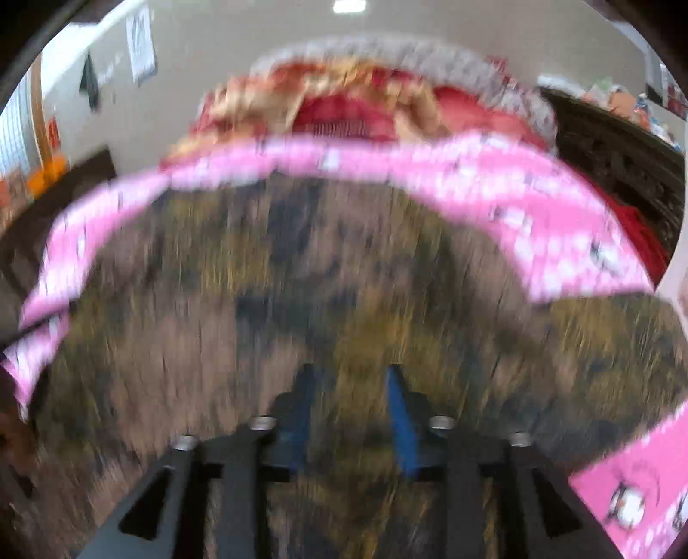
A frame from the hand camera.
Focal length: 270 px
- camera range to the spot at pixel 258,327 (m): 0.17
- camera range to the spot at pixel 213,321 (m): 0.17
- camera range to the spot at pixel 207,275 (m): 0.19
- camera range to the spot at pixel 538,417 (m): 0.12
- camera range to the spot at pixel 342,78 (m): 0.55
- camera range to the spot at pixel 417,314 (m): 0.17
